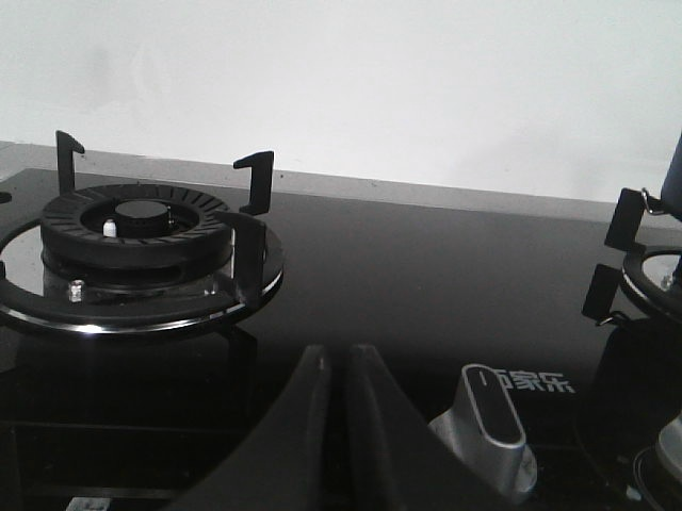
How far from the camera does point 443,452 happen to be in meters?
0.074

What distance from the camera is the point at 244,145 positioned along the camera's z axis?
58.8 cm

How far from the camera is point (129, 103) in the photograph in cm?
56.7

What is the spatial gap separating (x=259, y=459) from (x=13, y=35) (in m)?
0.613

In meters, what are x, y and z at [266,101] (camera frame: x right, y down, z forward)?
(-0.081, -0.144, 0.570)

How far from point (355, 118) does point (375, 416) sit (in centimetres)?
52.1

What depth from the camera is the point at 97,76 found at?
555 mm

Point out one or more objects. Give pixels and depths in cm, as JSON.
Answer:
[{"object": "silver control knob", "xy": [492, 427], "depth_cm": 17.7}]

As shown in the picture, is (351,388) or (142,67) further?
(142,67)

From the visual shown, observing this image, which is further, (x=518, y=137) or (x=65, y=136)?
(x=518, y=137)

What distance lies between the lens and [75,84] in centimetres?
55.8

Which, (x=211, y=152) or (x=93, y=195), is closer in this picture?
(x=93, y=195)

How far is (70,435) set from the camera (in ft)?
0.680

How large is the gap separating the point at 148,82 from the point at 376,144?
0.253 m

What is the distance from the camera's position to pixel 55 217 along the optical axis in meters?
0.316

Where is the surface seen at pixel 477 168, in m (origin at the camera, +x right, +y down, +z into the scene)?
(0.158, -0.076, 0.609)

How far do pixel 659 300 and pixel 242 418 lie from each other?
11.46 inches

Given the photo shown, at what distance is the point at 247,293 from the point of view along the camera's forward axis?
0.979 ft
